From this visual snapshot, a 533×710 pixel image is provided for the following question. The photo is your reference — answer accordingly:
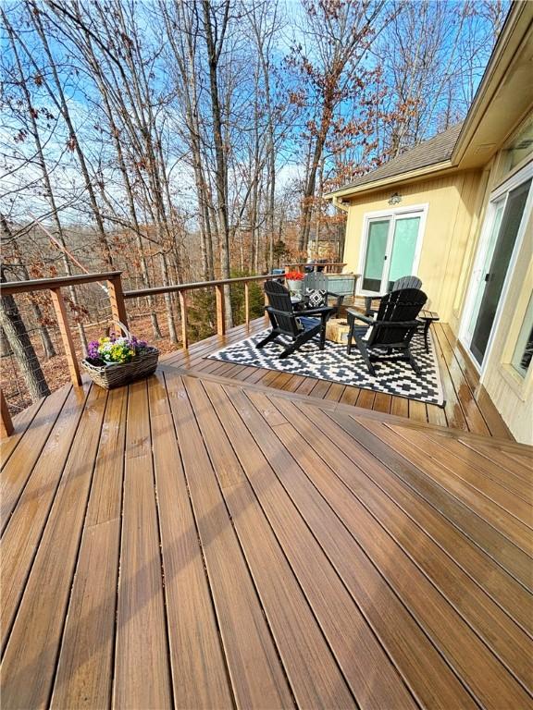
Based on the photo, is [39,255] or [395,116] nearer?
[39,255]

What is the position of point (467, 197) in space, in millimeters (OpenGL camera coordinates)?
(3342, 2620, -4840)

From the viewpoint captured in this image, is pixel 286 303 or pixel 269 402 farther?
pixel 286 303

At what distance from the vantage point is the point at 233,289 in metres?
8.29

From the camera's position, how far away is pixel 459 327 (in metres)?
4.32

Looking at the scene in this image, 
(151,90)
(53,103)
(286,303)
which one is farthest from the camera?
(151,90)

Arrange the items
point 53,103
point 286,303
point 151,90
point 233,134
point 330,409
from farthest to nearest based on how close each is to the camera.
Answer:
point 233,134, point 151,90, point 53,103, point 286,303, point 330,409

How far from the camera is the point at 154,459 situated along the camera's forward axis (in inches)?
66.7

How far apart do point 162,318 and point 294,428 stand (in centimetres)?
1220

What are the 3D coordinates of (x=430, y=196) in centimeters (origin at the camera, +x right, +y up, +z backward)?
(295, 285, -523)

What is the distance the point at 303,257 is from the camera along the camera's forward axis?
11.0 metres

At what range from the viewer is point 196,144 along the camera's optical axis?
24.6 feet

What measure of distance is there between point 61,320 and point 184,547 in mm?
2039

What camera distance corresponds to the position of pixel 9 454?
1.76 m

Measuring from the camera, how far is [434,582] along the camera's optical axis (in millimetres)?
1041

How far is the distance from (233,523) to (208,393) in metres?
1.30

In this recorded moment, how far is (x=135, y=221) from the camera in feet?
27.2

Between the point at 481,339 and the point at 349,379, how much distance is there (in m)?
1.64

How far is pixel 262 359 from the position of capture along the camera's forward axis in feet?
11.2

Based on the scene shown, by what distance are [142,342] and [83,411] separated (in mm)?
831

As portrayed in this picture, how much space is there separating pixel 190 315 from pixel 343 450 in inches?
276

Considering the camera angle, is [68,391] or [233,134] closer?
[68,391]

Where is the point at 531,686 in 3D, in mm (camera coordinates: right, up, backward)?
(722, -903, -793)
